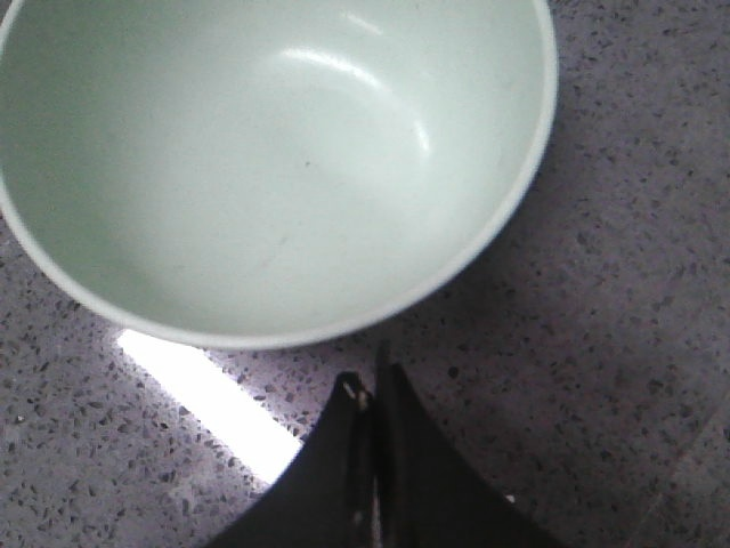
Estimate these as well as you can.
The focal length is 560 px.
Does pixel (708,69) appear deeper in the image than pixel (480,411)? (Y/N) Y
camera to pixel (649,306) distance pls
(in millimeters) 166 millimetres
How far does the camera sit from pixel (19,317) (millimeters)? 176 millimetres
